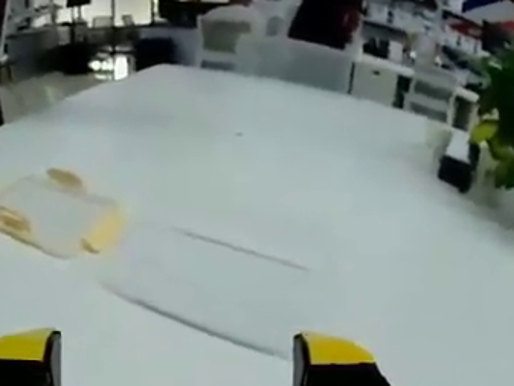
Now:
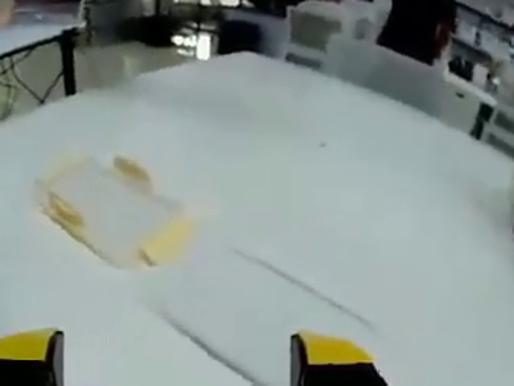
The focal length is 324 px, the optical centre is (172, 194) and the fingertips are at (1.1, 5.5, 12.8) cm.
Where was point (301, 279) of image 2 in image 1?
[238, 246]
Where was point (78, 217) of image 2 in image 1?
[25, 222]
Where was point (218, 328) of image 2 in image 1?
[168, 295]
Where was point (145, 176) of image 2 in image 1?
[78, 180]
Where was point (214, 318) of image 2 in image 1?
[161, 286]
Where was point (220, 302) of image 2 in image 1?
[164, 273]
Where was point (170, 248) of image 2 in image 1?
[110, 236]
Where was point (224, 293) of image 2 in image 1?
[167, 265]
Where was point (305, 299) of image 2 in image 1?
[247, 261]
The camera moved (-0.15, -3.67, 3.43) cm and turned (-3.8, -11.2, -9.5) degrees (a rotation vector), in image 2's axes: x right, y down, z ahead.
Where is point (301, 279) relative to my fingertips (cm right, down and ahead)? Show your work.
In image 1: (238, 246)
Lens distortion: too large to triangulate
Depth ≈ 28.3 cm
Right of the camera ≈ 12.3 cm
Down from the camera ≈ 8.1 cm
Offset = (right, down, depth) - fingertips = (12.3, 8.1, 28.3) - (1.1, 5.5, 12.8) = (11.2, 2.6, 15.5) cm
Between the fingers? no
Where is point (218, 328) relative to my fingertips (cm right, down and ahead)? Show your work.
In image 1: (168, 295)
Lens distortion: too large to triangulate
Depth ≈ 24.4 cm
Right of the camera ≈ 3.8 cm
Down from the camera ≈ 10.8 cm
Offset = (right, down, depth) - fingertips = (3.8, 10.8, 24.4) - (1.1, 5.5, 12.8) = (2.7, 5.3, 11.6) cm
Between the fingers? no
